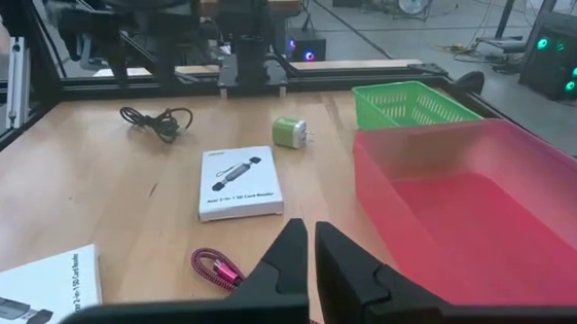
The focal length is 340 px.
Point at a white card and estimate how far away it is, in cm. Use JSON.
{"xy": [239, 182], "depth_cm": 36.3}
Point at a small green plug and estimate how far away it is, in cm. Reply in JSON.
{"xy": [289, 131], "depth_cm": 44.5}
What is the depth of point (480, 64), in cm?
342.6
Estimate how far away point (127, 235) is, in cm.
31.9
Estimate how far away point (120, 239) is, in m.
0.315
